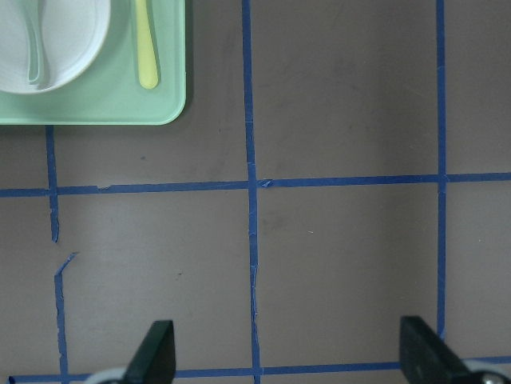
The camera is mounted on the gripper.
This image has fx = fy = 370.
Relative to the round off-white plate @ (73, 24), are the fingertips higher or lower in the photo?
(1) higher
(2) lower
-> (2)
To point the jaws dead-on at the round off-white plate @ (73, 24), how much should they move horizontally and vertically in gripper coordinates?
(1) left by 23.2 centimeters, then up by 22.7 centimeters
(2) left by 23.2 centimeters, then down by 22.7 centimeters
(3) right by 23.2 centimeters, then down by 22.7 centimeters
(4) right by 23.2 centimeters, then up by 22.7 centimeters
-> (1)
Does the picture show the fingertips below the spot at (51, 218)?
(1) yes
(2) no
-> (1)
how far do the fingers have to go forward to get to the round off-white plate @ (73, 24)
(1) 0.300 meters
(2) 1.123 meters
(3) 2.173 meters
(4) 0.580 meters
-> (1)
